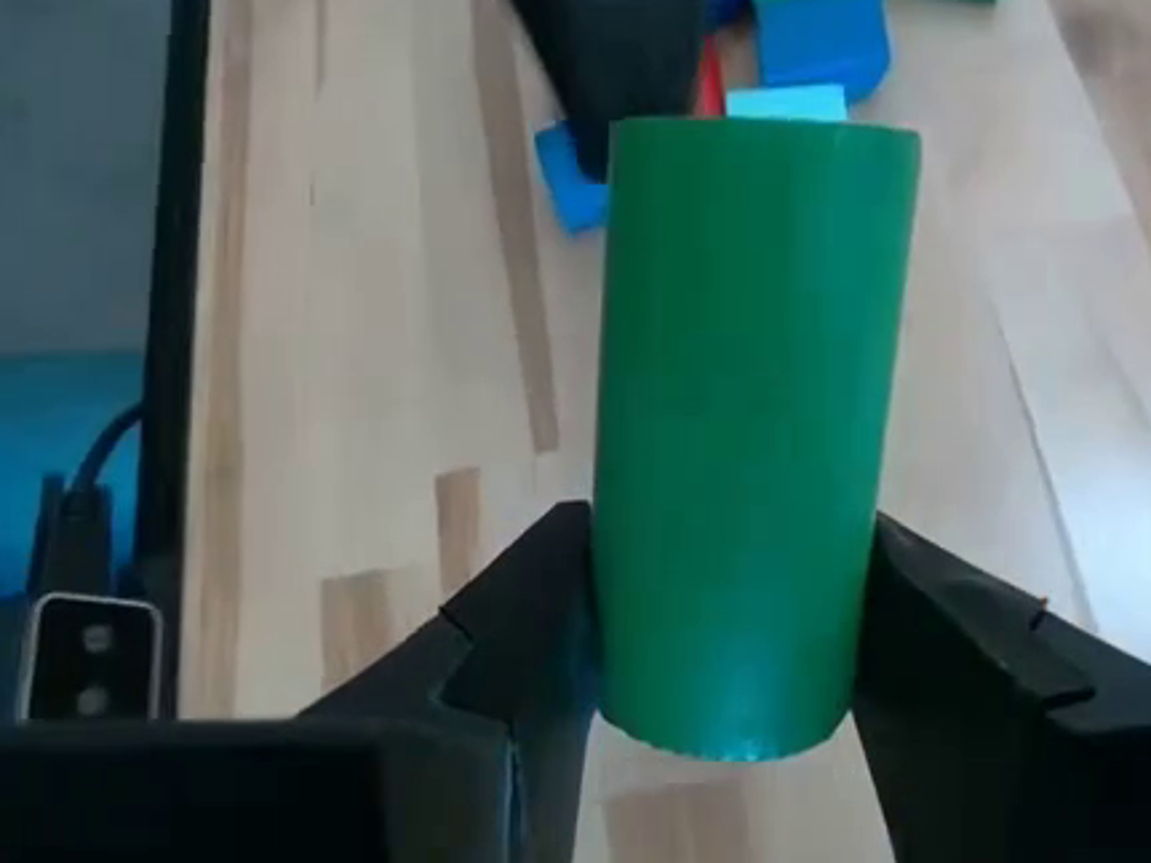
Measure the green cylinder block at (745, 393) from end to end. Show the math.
Real size ≈ 6.3 cm
Edges: (715, 761), (768, 119)
Size in the image = √((768 - 715)² + (761 - 119)²) = 644 px
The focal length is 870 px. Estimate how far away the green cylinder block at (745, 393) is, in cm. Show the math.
Distance = focal length · real size / size in the image = 870 · 6.3 / 644 = 8.5 cm
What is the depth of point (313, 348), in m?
0.317
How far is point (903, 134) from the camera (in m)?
0.081
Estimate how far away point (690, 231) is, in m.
0.080
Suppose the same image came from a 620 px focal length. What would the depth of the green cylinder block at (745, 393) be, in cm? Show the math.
Distance = focal length · real size / size in the image = 620 · 6.3 / 644 = 6.1 cm
